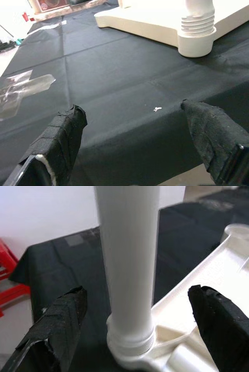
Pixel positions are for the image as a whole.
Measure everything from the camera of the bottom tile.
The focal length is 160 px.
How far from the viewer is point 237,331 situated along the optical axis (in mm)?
63

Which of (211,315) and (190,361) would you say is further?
(190,361)

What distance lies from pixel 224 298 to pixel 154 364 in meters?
0.110

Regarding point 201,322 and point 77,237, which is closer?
point 201,322

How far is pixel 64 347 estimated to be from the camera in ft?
0.223

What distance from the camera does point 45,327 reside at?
0.205 ft

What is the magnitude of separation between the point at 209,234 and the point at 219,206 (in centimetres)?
25.7

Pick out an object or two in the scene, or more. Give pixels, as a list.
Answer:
- leg (128, 263)

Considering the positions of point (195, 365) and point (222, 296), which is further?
point (195, 365)

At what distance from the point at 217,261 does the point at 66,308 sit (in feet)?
0.974

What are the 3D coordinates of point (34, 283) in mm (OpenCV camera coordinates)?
(-176, 13, 304)

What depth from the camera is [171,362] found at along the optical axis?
155 mm

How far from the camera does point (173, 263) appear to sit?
328mm

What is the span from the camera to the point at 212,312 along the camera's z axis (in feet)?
0.253

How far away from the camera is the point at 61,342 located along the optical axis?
6.6 cm

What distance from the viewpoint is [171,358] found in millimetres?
159

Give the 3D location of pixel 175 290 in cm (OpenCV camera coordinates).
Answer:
(7.5, 2.0, 23.0)

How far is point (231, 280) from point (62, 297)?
0.267m
